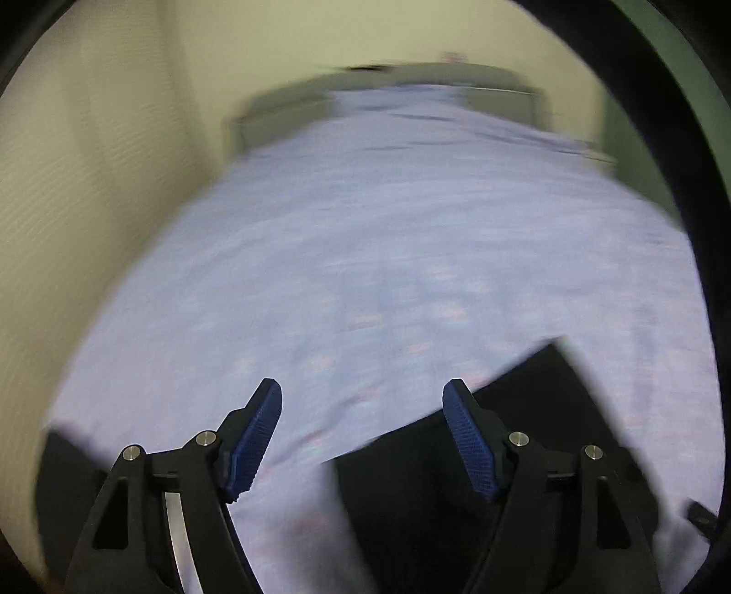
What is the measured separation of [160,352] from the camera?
351 millimetres

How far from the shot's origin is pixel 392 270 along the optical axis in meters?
0.382

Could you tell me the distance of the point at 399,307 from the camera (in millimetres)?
335

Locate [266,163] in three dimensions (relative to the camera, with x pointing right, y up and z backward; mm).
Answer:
(-425, 648, -1068)

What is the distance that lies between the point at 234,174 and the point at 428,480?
4.406 ft

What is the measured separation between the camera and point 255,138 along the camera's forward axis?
1307mm

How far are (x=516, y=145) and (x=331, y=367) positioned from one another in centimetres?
113.4

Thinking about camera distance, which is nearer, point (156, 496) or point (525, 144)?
point (156, 496)

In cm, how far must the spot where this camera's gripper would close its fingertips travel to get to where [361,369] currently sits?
15.5

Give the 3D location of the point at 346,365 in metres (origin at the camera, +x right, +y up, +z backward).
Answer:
(-0.017, -0.058, -0.290)

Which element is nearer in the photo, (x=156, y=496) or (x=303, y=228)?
(x=156, y=496)

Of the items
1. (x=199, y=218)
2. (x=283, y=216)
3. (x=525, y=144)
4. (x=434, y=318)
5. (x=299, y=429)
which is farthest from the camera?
(x=525, y=144)

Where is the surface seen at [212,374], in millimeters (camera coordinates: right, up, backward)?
(-188, -81, -308)

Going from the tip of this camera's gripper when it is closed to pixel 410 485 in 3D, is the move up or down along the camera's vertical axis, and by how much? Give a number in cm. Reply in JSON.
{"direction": "down", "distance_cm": 10.3}

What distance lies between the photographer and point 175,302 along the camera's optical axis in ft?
1.415

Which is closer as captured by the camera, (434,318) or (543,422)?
(543,422)

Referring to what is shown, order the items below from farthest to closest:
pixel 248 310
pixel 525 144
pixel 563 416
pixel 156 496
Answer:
pixel 525 144 → pixel 248 310 → pixel 563 416 → pixel 156 496

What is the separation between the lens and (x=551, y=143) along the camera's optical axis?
88.2 centimetres

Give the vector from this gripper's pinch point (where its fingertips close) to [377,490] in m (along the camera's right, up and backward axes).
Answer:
(0.012, -0.110, -0.060)

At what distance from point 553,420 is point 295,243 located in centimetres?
45.9

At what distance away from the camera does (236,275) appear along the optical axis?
1.463ft

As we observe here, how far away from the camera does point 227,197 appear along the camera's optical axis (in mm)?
824

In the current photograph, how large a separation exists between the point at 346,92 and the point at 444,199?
3.781 ft

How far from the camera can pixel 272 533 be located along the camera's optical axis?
0.585 ft

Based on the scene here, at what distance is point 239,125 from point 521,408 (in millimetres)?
1850

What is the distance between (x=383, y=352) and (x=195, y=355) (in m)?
0.256

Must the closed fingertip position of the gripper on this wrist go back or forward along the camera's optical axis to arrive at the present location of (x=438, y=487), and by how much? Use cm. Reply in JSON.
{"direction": "forward", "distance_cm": 4.9}
